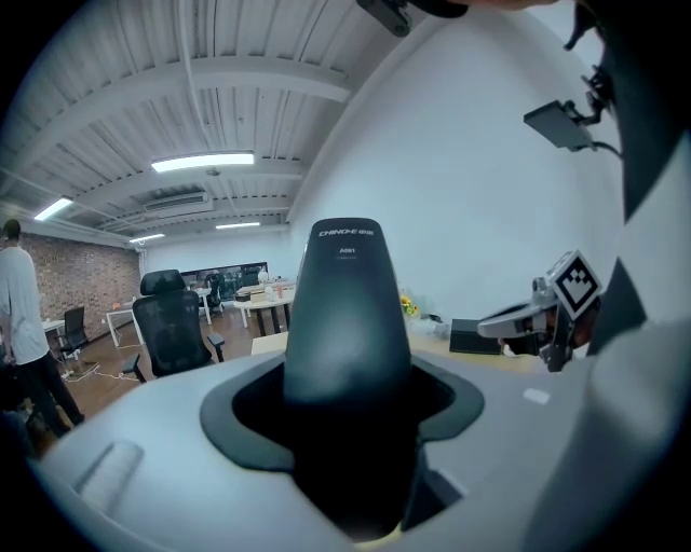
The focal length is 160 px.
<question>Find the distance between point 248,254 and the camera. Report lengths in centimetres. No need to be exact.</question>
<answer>About 457 cm.</answer>
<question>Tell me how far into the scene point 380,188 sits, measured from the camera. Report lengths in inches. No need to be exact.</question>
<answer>About 46 in.</answer>
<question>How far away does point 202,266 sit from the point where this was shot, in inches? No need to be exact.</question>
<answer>About 152 in.</answer>
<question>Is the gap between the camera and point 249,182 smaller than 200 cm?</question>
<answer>No.</answer>
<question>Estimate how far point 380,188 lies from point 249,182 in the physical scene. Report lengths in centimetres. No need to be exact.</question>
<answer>About 309 cm.</answer>
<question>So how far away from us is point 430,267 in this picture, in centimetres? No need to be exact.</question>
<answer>About 90 cm.</answer>
